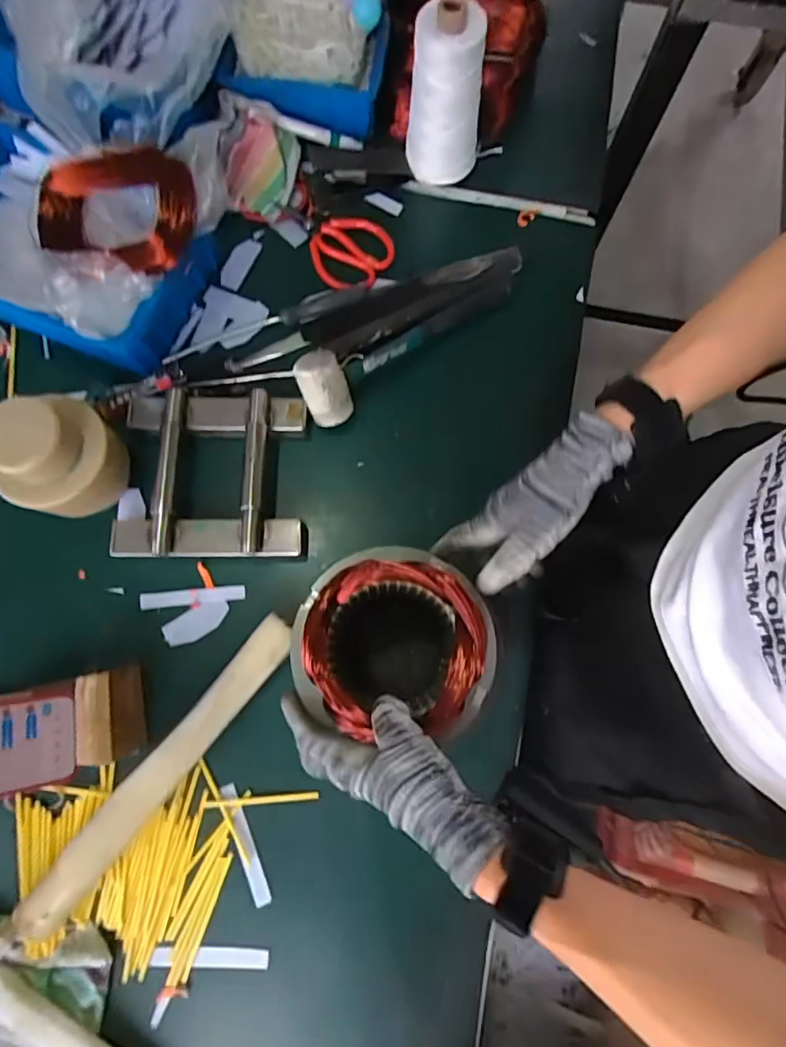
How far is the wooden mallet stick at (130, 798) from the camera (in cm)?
49.8
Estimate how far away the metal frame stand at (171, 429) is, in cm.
56.2
